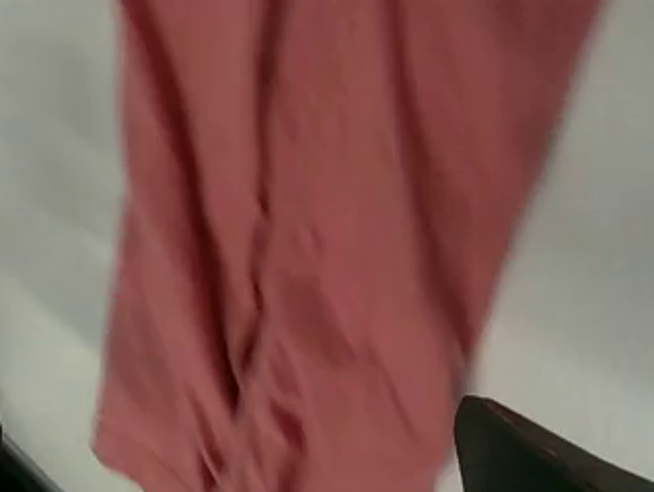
### For this image, determine the depth of point (480, 134). Reply in plain English.
Approximately 10.7 in.

### For this image, determine the depth of point (62, 50). Reply in plain English.
Approximately 16.8 in.

### For this image, determine the depth of point (500, 147). Reply in plain English.
Approximately 10.7 in.

### For this image, determine the depth of point (198, 38). Reply in plain English.
Approximately 13.2 in.

